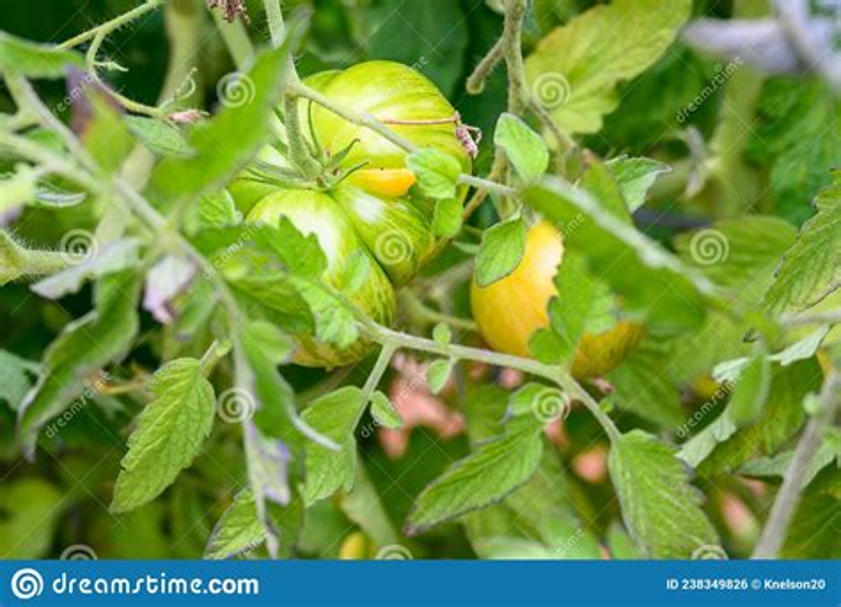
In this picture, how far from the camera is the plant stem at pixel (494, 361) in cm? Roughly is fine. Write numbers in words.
sixty-six centimetres

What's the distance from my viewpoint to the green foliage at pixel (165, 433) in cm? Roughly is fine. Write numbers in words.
sixty-six centimetres

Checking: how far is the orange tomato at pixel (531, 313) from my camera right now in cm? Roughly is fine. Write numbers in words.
seventy-five centimetres

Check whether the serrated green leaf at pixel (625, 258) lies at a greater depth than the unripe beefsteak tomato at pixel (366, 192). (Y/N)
N

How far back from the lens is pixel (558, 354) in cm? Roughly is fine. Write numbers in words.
sixty-five centimetres

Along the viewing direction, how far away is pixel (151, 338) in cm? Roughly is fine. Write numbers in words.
ninety-two centimetres

